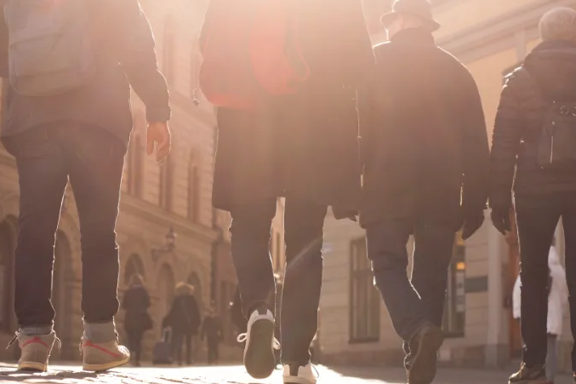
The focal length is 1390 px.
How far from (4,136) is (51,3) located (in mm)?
648

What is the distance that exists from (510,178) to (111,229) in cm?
221

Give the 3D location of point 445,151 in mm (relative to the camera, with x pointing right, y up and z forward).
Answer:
(758, 196, 6741)

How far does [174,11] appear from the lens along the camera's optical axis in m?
43.7

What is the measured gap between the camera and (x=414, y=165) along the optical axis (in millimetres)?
6626

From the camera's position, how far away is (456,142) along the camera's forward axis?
6.85 meters

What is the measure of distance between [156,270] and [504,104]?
1291 inches

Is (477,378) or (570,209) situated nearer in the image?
(570,209)

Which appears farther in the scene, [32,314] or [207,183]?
[207,183]

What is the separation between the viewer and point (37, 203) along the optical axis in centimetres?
626

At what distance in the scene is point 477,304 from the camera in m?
23.3

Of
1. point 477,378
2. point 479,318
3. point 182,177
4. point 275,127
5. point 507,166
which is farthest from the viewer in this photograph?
point 182,177

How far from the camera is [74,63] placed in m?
6.26

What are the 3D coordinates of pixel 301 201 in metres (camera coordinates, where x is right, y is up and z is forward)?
(0.06, -0.04, 6.11)

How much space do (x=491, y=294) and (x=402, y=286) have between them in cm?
1713

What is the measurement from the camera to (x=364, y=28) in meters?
6.34

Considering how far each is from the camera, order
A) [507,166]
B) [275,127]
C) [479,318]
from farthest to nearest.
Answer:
1. [479,318]
2. [507,166]
3. [275,127]

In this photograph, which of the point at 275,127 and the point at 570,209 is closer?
the point at 275,127

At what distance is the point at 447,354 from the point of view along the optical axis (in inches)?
932

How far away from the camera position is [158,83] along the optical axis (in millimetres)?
6596

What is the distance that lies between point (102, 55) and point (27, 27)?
1.23 feet

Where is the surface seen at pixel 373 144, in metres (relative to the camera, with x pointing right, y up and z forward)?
(0.41, 0.23, 6.73)

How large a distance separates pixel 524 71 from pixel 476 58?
17508mm
